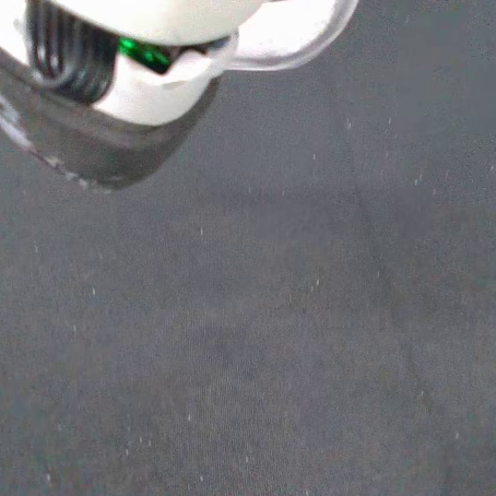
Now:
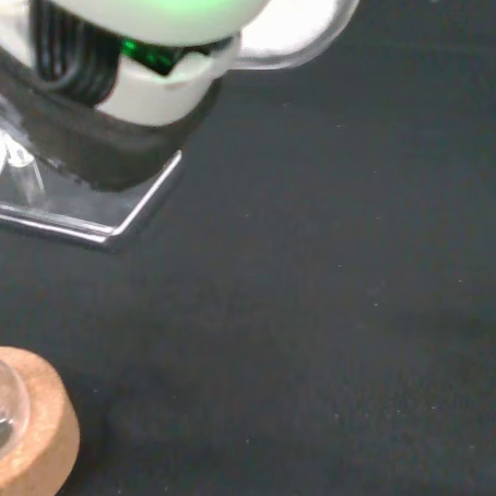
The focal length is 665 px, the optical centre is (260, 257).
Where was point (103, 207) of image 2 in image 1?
out of view
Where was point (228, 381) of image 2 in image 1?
out of view
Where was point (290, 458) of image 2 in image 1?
out of view
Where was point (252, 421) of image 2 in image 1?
out of view
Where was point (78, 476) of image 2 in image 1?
out of view
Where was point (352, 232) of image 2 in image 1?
[44, 208]
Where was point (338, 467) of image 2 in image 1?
out of view
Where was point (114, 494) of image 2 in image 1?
out of view
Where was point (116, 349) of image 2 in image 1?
out of view
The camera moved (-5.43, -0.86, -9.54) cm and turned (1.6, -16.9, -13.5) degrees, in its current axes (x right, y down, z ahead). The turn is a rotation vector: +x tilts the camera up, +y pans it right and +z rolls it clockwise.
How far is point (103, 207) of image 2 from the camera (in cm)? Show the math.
Same point in image 1: out of view, so can't triangulate
Estimated depth: about 41.5 cm
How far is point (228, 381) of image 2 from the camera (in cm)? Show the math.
Same point in image 1: out of view, so can't triangulate
Estimated depth: about 32.2 cm
